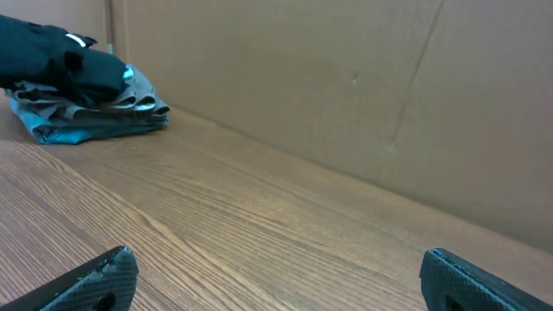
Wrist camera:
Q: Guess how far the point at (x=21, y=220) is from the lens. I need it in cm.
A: 36.7 cm.
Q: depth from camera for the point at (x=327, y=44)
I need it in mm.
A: 587 mm.
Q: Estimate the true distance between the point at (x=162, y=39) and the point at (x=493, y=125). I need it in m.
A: 0.788 m.
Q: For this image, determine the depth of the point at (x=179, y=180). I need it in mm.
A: 518 mm.
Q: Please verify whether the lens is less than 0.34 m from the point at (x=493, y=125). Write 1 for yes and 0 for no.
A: 0
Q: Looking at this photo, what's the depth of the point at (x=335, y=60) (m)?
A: 0.589 m.
